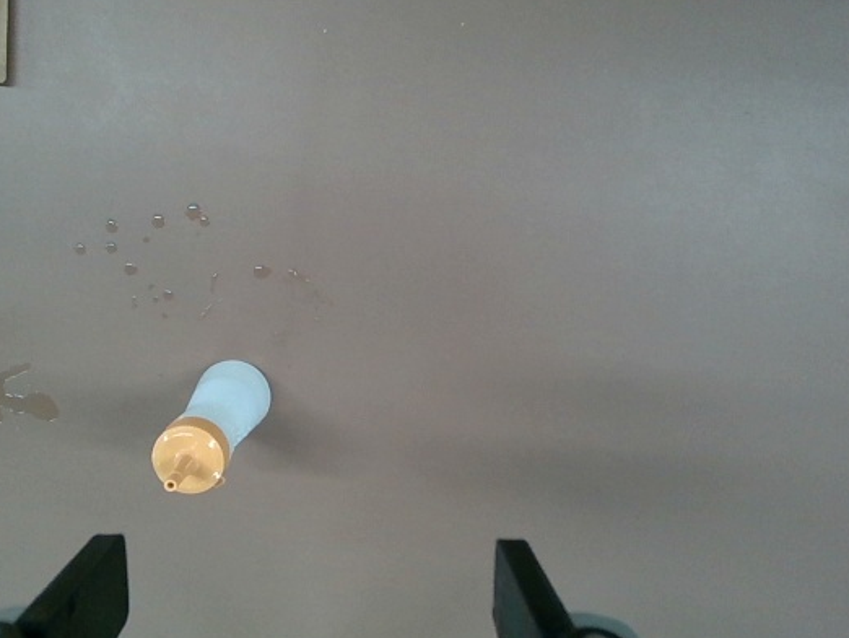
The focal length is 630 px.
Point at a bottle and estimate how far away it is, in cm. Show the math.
Pixel: (228, 406)
Endpoints: (183, 412), (236, 444)
Apparent span = √((236 − 183)² + (444 − 412)²) = 62 px
True span ≈ 4.7 cm
Distance from the camera = focal length × true span / apparent span = 630 × 4.7 / 62 = 47.8 cm
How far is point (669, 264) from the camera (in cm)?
57.9
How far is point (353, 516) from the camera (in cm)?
63.3
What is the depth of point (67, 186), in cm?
57.7
